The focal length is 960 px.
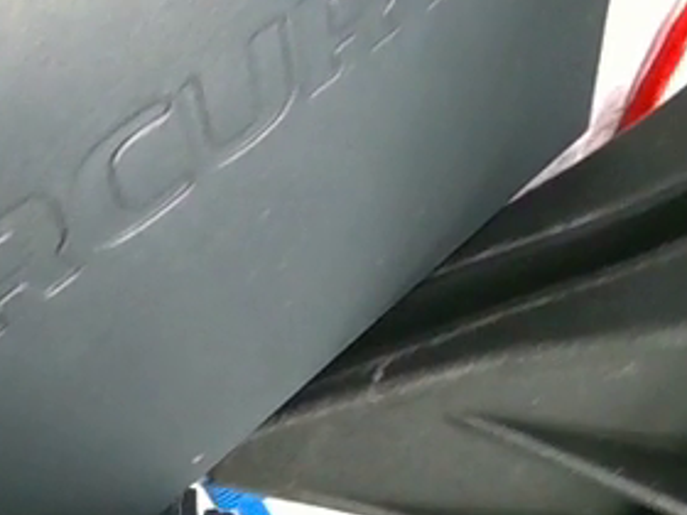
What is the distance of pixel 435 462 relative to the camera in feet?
0.489

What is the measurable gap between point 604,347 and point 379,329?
32 mm

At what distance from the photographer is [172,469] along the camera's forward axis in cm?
12.0

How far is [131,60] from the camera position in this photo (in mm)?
81

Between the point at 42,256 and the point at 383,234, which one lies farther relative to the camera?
the point at 383,234

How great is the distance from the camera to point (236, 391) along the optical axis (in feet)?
0.403

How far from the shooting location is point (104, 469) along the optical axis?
0.108 metres

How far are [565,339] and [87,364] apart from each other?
0.221ft

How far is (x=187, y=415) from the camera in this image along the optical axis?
4.58 inches

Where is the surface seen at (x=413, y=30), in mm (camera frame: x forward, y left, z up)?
(111, -7, 24)

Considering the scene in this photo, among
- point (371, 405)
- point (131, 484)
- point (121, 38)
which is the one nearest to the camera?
point (121, 38)

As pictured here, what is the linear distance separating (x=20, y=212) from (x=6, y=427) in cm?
2.4

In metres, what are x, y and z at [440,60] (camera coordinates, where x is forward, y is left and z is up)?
(0.118, -0.011, 0.022)

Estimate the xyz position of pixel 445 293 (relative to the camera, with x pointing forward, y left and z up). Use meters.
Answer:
(0.145, -0.015, -0.006)

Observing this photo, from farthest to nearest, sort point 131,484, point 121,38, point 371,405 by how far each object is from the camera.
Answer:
point 371,405 > point 131,484 > point 121,38

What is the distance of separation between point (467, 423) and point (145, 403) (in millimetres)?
55

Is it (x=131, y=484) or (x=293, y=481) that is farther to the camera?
(x=293, y=481)

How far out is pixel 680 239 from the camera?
0.138 meters

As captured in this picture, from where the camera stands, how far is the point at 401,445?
0.145m

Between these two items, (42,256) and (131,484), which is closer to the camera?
(42,256)

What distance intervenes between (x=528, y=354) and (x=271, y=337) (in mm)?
36

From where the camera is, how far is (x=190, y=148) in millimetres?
92
